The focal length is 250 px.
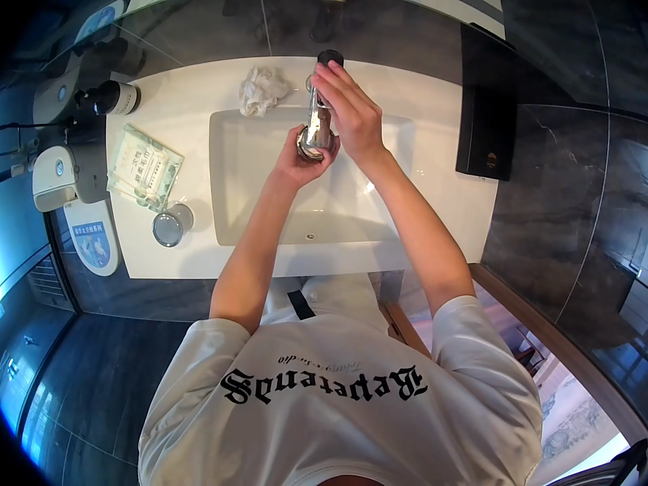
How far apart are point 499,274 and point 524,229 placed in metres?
0.17

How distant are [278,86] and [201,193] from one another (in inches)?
11.39

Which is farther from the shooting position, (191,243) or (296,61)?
(191,243)

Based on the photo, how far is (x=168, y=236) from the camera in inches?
18.14

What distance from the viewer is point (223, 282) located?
0.37 meters

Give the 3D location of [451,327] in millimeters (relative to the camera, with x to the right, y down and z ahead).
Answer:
(174, 117, 295)

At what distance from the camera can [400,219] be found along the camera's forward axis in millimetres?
384

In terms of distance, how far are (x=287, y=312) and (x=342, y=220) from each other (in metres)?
0.29

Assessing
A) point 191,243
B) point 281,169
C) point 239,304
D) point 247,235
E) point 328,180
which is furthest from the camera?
point 328,180

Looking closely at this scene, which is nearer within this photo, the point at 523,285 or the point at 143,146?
the point at 143,146

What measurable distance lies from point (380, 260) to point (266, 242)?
1.148ft

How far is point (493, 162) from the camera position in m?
0.53

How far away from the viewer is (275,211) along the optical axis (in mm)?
406

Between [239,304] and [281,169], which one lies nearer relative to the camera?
[239,304]

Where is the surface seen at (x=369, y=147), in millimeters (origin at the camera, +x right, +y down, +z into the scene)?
(66, -142, 346)

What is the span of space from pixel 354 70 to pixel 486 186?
1.634 feet

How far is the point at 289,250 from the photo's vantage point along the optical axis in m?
0.61

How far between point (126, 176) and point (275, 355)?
54.6cm

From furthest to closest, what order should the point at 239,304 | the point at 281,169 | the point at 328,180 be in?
the point at 328,180, the point at 281,169, the point at 239,304

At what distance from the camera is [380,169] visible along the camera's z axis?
1.213 feet

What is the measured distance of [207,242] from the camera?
0.57 meters

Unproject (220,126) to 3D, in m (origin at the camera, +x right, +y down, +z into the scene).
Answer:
(-0.252, -0.275, 0.511)

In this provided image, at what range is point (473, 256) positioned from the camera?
27.95 inches
